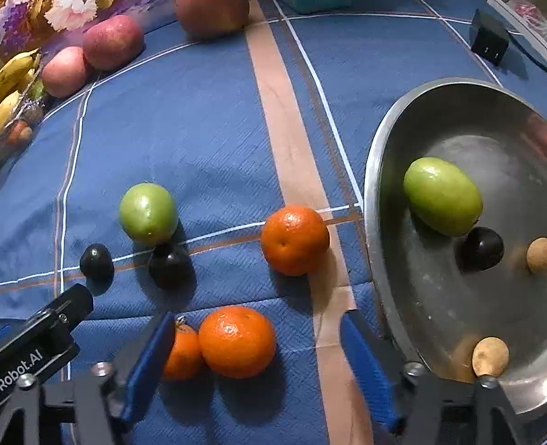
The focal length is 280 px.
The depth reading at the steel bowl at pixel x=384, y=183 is 0.139 m.
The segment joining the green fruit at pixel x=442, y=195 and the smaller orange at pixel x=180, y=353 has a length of 0.158 m.
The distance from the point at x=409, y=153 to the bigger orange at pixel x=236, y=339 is 0.147 m.
